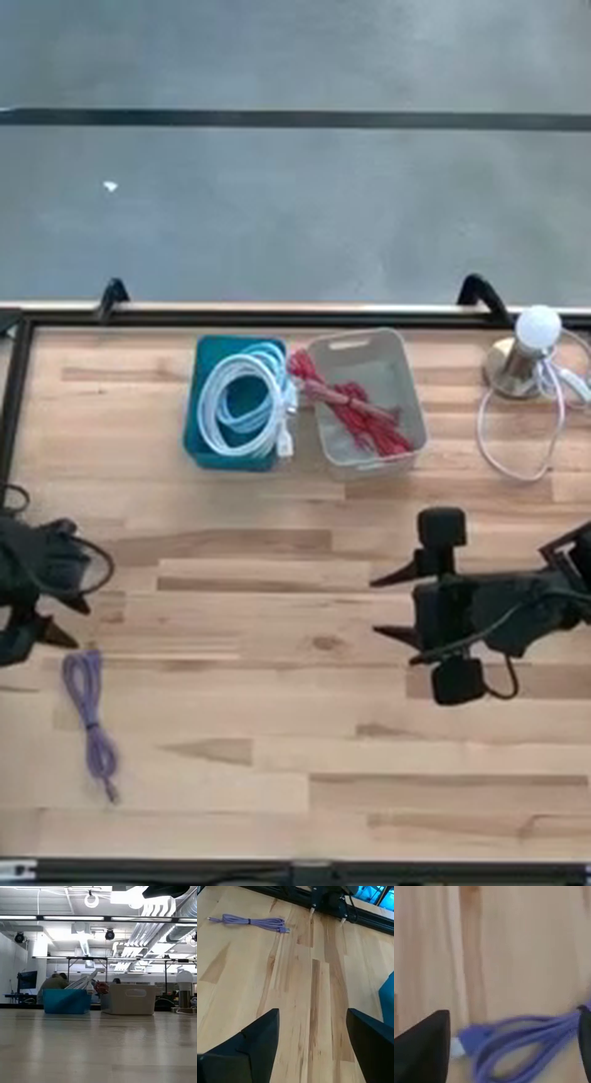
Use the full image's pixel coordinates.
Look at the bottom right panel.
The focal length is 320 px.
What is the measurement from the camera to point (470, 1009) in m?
0.214

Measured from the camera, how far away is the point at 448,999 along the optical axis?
210mm

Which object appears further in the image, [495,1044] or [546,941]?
[546,941]

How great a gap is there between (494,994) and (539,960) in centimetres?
4.5

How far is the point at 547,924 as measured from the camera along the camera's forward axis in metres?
0.248

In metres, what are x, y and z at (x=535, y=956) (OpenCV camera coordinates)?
(0.031, -0.021, 0.240)

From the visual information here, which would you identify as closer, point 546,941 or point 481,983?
point 481,983

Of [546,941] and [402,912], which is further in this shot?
[546,941]

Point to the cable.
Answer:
(557, 1031)

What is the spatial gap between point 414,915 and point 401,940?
19 millimetres

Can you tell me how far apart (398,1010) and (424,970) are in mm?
30

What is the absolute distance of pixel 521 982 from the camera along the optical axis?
0.232 m

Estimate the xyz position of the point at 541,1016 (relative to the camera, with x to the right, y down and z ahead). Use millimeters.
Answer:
(34, 22, 231)

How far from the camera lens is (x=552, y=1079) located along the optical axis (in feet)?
0.755

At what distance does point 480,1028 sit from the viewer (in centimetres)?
21.2

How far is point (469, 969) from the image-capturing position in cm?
21.8

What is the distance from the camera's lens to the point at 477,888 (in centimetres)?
23.0

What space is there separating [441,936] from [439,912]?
0.017 meters
